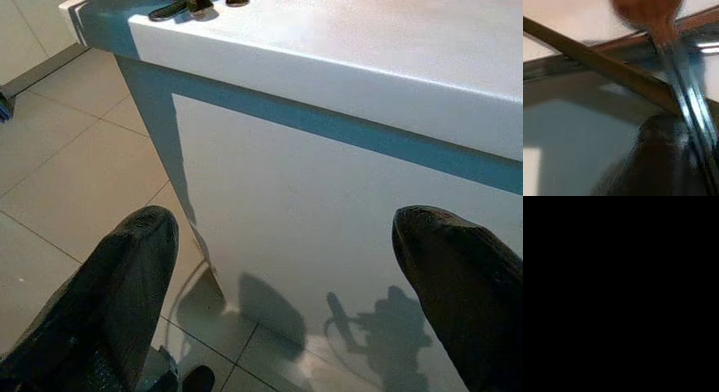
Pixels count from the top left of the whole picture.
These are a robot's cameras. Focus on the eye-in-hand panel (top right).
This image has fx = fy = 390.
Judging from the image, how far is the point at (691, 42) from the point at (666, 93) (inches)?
~0.8in

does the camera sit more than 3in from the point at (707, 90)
Yep

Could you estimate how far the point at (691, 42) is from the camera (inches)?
~4.6in

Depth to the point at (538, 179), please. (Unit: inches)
~4.5in

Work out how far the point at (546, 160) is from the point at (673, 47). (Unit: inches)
~2.0in

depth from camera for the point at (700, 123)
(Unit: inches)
~4.2in

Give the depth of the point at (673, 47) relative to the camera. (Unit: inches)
~4.6in

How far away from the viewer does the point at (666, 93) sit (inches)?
~4.4in

